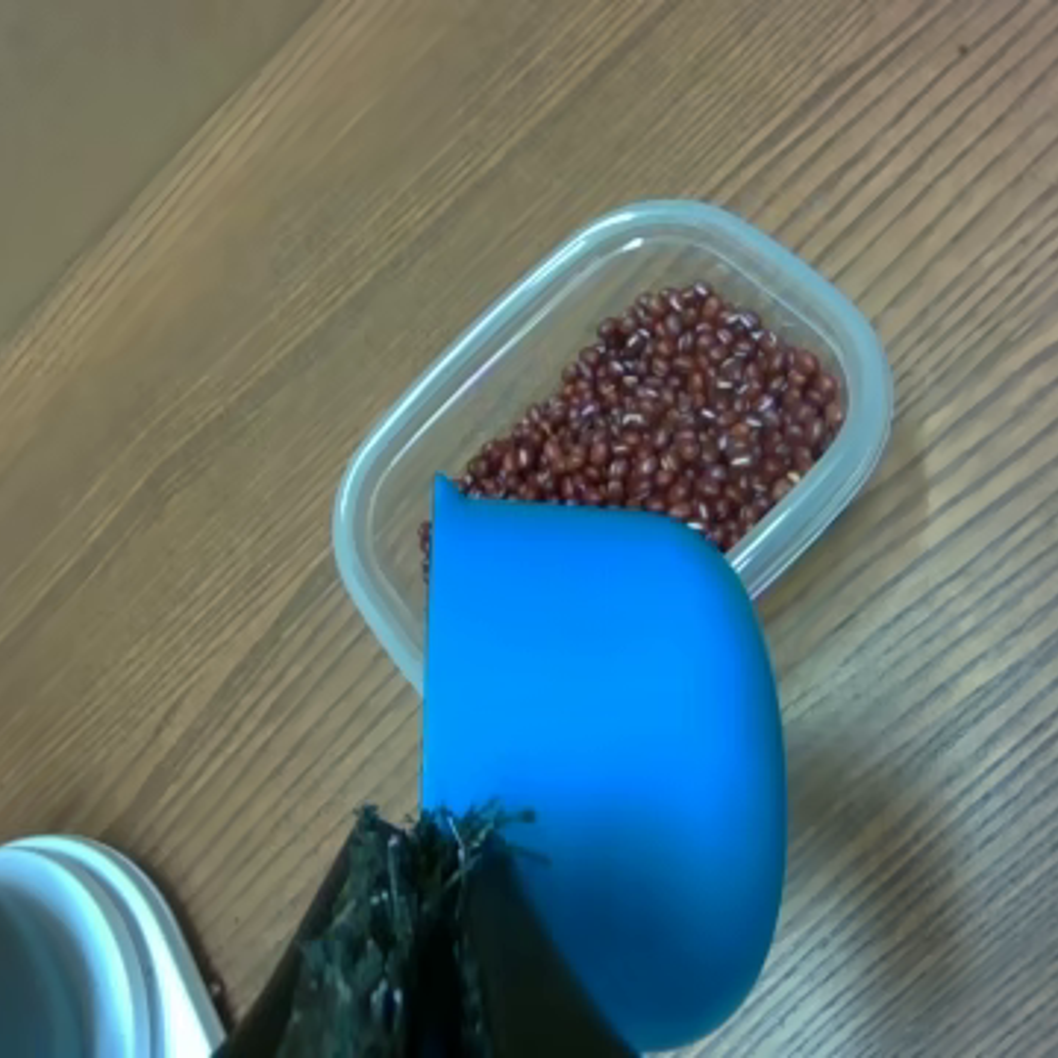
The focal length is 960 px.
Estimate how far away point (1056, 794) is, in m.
0.258
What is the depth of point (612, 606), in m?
0.120
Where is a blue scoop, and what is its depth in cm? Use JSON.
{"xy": [598, 662], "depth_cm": 11.5}
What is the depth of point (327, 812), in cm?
35.4
